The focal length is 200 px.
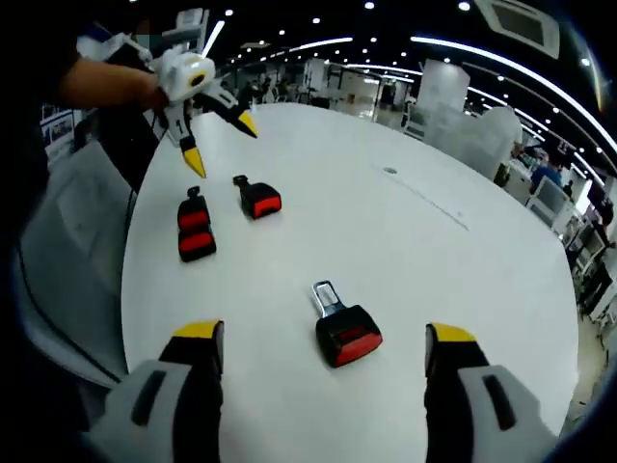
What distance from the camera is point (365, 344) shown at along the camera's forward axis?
15.2 cm

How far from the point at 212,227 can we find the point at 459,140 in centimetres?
113.4

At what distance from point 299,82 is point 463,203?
5.907m

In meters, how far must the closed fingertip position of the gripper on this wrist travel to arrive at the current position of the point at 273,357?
0.072

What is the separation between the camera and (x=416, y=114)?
2.361 metres

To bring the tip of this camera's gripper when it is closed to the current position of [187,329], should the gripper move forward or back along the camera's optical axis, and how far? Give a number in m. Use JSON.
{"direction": "back", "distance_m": 0.041}

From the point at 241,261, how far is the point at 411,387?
23.5cm

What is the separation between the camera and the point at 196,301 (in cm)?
18.9

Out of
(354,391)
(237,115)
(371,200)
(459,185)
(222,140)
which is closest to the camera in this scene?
(354,391)

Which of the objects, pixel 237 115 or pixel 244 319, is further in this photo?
pixel 237 115

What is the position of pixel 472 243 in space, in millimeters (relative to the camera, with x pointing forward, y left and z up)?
(304, -300, -16)

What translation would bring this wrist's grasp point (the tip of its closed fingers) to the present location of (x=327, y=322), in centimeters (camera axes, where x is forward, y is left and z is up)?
(3.8, -0.6, -1.3)

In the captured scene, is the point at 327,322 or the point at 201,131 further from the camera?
the point at 201,131

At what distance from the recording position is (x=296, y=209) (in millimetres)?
324

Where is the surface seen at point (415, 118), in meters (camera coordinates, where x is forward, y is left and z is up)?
(2.353, -1.467, 1.710)

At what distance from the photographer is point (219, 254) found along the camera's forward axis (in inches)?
9.55

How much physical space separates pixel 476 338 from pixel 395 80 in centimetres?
606.1

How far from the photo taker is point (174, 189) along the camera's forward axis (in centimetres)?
35.7

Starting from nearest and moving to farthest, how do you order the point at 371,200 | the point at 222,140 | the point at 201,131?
1. the point at 371,200
2. the point at 222,140
3. the point at 201,131

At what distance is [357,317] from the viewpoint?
0.167 m

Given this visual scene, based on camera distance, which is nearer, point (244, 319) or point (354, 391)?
point (354, 391)

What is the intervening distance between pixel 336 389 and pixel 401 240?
0.226m

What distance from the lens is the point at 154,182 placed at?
1.251 ft

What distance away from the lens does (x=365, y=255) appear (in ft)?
0.862

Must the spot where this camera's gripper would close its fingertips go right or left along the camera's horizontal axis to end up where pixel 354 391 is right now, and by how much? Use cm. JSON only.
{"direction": "right", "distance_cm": 3.0}

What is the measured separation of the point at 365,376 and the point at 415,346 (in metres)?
0.062

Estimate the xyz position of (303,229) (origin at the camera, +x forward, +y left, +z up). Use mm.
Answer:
(292, 17, 9)
